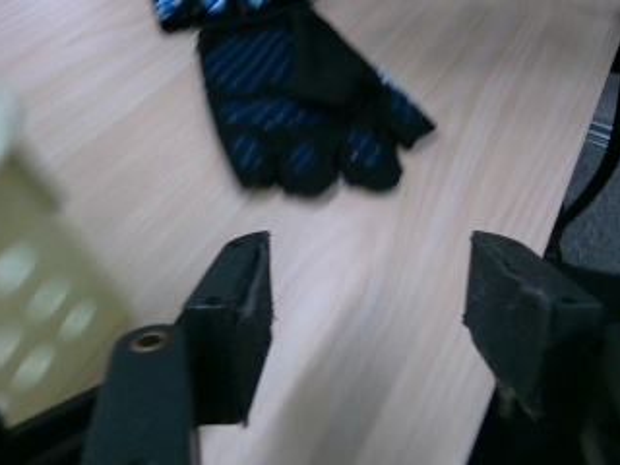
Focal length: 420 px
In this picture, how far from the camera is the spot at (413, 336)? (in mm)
138 millimeters
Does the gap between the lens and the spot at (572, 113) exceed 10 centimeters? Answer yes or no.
yes
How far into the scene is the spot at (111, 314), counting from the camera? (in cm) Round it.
14 centimeters
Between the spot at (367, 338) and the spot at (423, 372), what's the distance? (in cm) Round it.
2 centimeters
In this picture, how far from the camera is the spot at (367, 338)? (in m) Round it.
0.14 meters
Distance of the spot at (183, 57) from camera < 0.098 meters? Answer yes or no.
no
